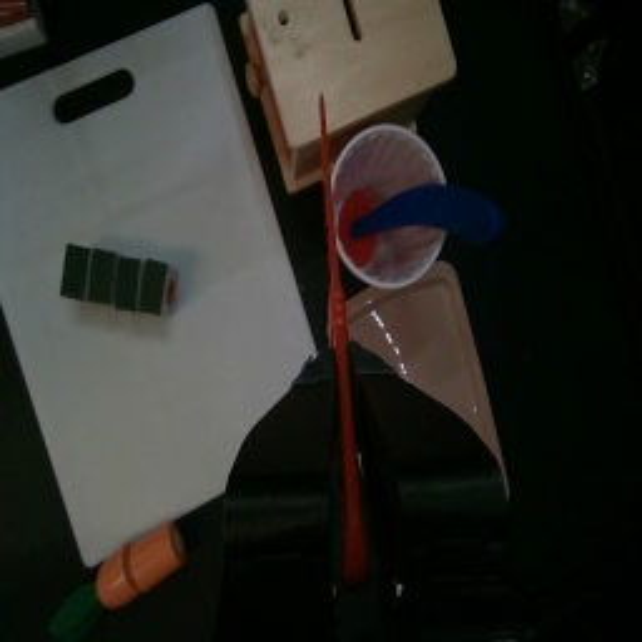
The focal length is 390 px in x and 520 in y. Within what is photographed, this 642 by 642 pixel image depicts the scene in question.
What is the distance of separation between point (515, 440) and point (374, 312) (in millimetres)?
196

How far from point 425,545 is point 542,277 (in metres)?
0.453

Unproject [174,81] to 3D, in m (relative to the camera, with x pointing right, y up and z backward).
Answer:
(-0.153, 0.186, -0.402)

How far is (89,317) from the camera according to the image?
390 mm

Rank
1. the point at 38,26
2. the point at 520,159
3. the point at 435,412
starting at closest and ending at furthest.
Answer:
the point at 435,412
the point at 38,26
the point at 520,159

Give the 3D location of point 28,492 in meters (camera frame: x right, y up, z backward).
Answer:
(-0.289, -0.126, -0.382)

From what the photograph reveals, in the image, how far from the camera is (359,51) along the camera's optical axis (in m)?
0.316

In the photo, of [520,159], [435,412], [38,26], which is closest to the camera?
[435,412]

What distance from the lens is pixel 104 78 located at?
0.393m

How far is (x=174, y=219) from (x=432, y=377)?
301 mm

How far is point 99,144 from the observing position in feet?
1.287

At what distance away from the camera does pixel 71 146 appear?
38.9 cm

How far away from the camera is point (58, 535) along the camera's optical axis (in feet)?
1.259

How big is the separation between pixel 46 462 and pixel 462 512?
43.9 cm

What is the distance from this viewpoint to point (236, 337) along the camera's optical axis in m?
0.406

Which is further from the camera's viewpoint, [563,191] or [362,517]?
[563,191]

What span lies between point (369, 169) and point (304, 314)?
128mm

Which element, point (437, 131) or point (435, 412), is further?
point (437, 131)

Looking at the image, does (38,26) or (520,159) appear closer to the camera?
(38,26)

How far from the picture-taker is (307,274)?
417 millimetres

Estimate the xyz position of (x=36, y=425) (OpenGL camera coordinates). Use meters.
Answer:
(-0.283, -0.076, -0.383)

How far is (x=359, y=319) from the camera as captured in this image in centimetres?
42.2

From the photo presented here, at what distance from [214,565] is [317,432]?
0.374 meters
